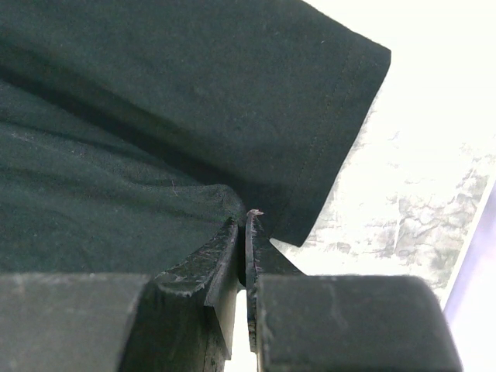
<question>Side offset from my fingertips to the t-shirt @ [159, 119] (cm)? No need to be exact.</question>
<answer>5 cm to the left</answer>
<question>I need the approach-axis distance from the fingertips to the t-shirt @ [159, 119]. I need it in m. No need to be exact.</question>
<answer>roughly 0.06 m</answer>
